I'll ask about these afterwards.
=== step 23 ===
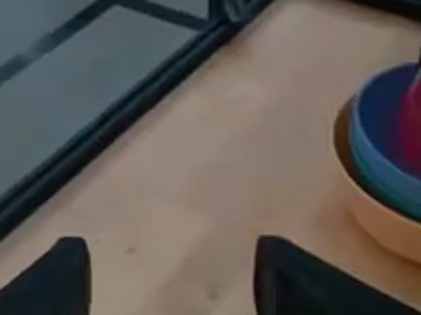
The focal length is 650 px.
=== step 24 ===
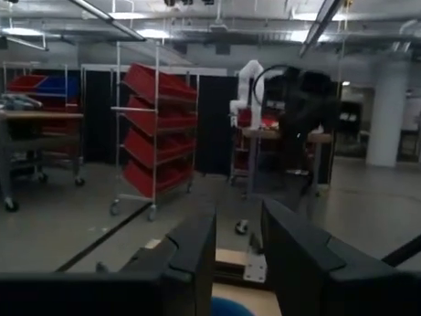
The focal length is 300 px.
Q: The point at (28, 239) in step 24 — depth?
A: Approximately 2449 mm
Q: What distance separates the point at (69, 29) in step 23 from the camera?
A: Approximately 1975 mm
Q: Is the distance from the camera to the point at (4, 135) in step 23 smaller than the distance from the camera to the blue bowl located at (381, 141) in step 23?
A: No
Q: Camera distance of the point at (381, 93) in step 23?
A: Approximately 498 mm
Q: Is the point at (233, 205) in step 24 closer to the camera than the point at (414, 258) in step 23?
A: No
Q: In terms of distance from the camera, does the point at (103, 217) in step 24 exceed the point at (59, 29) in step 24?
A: No
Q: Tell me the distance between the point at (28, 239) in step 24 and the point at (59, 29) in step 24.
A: Approximately 4329 mm
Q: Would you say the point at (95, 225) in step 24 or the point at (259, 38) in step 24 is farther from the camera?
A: The point at (259, 38) in step 24
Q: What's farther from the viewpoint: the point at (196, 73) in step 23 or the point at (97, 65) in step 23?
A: The point at (97, 65) in step 23
